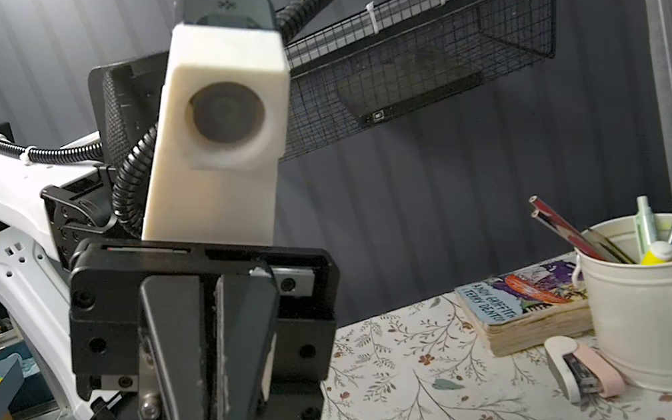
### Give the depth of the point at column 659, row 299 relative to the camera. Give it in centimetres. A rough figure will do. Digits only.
43

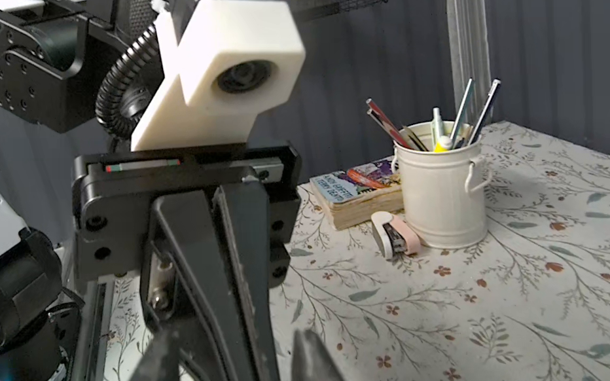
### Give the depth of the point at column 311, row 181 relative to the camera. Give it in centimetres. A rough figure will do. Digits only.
72

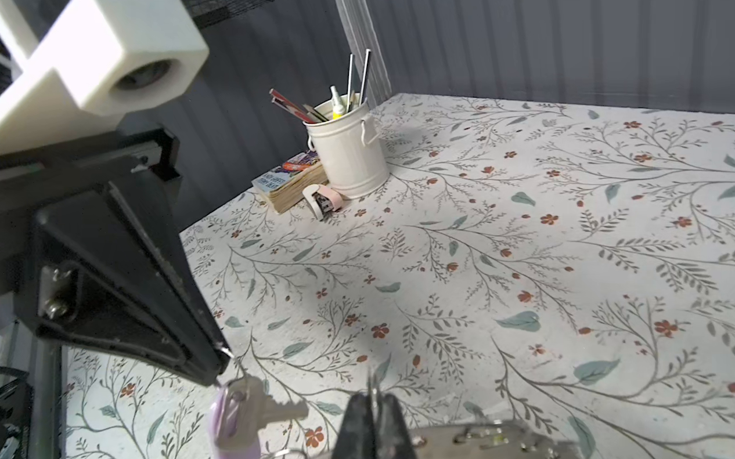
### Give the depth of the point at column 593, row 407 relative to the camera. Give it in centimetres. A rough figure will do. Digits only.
26

